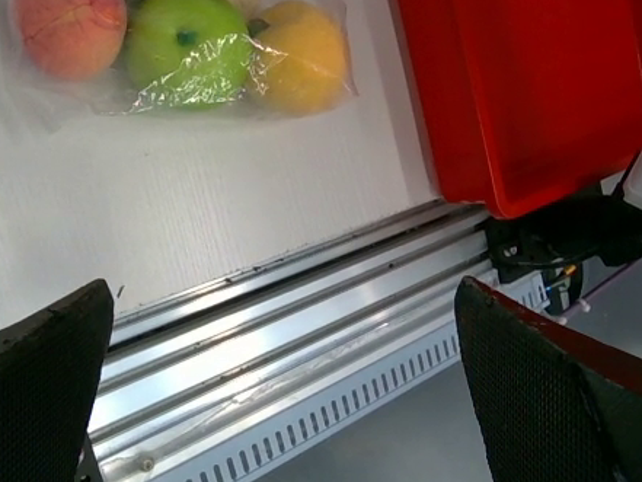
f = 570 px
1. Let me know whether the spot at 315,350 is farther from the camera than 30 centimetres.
yes
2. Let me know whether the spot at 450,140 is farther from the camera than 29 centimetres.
yes
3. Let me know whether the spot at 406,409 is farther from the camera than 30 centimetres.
yes
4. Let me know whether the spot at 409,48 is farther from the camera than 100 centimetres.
no
